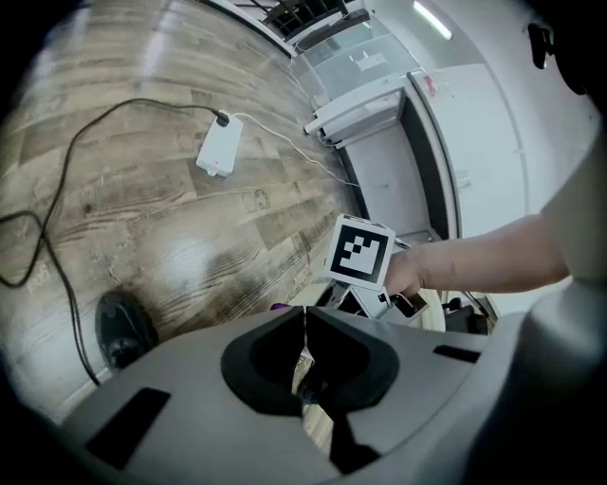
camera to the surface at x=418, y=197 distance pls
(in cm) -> About 120.8cm.
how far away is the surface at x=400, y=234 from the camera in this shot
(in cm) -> About 141.6cm.
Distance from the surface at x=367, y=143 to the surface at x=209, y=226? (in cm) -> About 162.3cm.
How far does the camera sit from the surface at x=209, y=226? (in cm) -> About 28.9cm.
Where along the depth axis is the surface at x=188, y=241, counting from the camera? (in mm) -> About 247mm.
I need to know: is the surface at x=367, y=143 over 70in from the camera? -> No.
